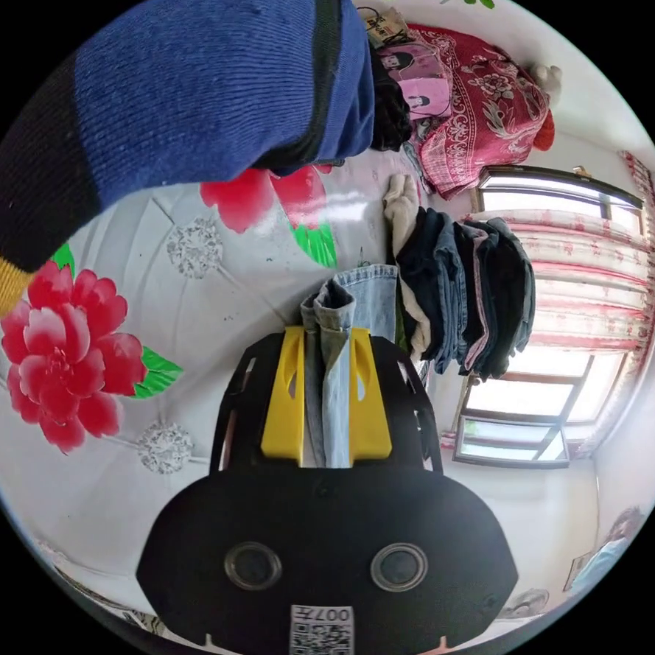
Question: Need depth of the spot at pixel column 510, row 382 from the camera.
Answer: 164.6cm

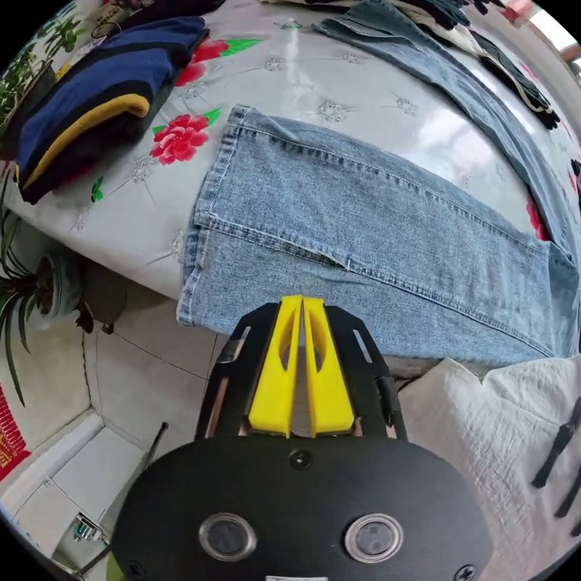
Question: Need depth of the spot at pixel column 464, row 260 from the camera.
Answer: 20.6cm

